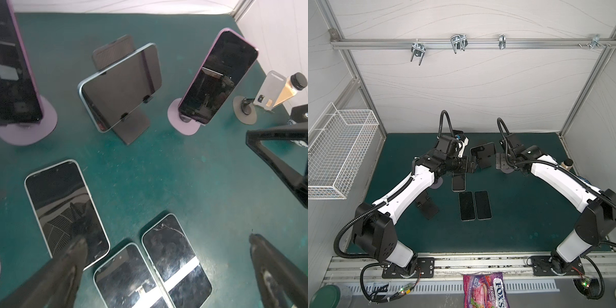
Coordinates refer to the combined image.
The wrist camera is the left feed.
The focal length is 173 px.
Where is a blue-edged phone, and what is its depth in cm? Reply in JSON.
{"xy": [120, 88], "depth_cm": 24.9}
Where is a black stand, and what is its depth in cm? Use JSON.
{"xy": [135, 129], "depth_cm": 33.6}
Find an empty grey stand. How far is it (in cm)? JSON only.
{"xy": [268, 90], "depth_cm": 41.3}
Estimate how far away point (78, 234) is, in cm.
25.4
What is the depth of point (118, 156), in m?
0.315
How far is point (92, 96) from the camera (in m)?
0.219
